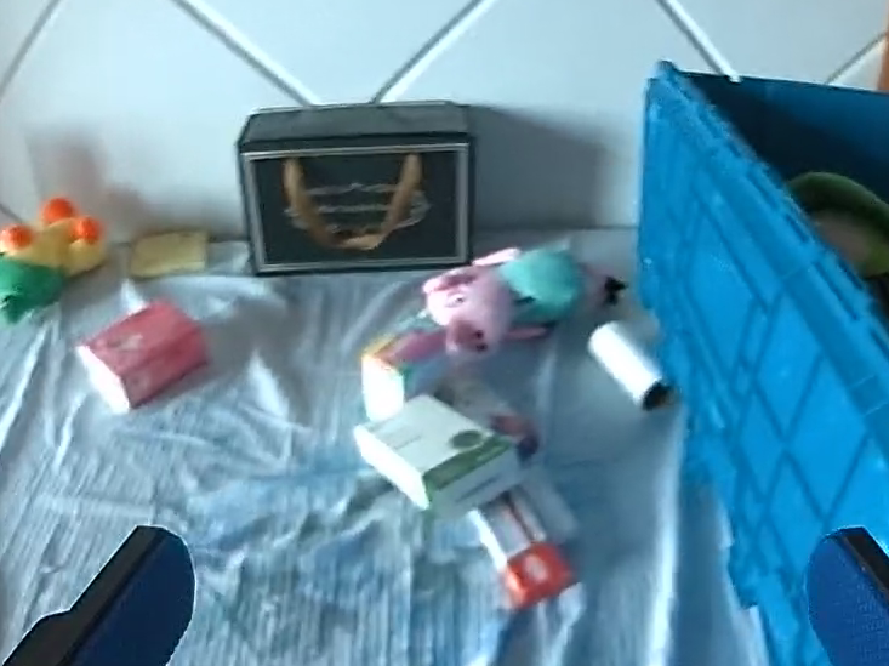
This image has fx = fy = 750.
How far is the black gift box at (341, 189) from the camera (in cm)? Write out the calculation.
Actual size ≈ 26.8 cm
Edge pixels: (241, 189), (473, 189)
Apparent size = 473 - 241 = 232 px
Distance = focal length * actual size / apparent size = 750 * 26.8 / 232 = 86.6 cm
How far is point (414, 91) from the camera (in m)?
0.906
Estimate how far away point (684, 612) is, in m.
0.516
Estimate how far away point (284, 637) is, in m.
0.490
